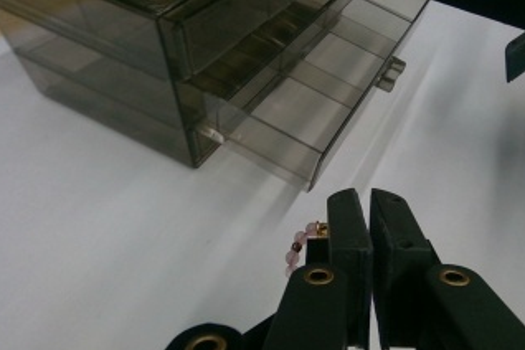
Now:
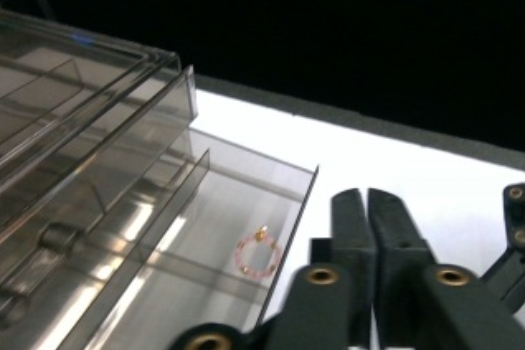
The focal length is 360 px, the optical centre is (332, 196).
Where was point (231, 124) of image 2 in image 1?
out of view
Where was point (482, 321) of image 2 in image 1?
on the gripper
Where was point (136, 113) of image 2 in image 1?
out of view
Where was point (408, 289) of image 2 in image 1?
on the gripper
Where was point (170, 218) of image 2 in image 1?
[325, 28]
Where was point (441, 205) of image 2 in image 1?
hidden
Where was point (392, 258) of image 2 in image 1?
on the gripper
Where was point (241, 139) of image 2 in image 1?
out of view
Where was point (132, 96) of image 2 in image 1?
out of view
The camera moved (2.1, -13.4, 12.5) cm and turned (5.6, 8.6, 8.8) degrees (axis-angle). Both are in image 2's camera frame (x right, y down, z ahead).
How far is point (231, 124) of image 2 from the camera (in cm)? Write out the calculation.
In image 1: out of view, so can't triangulate
Estimated depth ≈ 30.6 cm
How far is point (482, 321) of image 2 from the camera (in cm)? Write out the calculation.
In image 1: it moves with the camera, so can't triangulate
Estimated depth ≈ 4.6 cm
